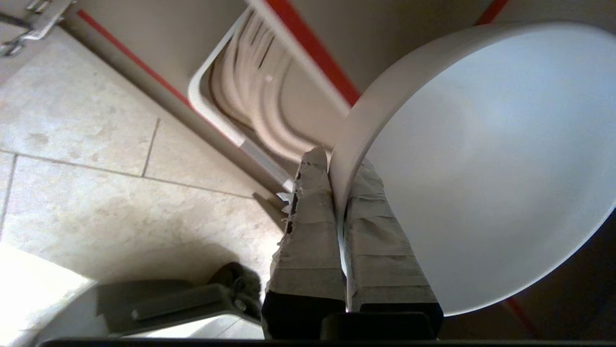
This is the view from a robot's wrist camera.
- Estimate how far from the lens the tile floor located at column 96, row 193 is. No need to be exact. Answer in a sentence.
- The camera sees the tile floor located at column 96, row 193 at a depth of 22 inches.
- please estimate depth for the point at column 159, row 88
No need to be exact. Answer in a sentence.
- The camera sees the point at column 159, row 88 at a depth of 19 inches.
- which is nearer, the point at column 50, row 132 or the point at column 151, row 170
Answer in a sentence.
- For the point at column 50, row 132 versus the point at column 151, row 170, closer to the camera is the point at column 50, row 132.
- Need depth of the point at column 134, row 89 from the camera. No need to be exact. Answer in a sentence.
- The distance between the lens and the point at column 134, row 89 is 17 inches.
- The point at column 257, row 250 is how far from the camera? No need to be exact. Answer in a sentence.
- From where the picture was taken, the point at column 257, row 250 is about 30 inches away.
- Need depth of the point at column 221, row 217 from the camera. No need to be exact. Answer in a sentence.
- The distance from the camera to the point at column 221, row 217 is 27 inches.
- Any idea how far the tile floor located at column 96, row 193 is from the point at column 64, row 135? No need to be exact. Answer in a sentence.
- Taking depth into account, the tile floor located at column 96, row 193 and the point at column 64, row 135 are 4 inches apart.
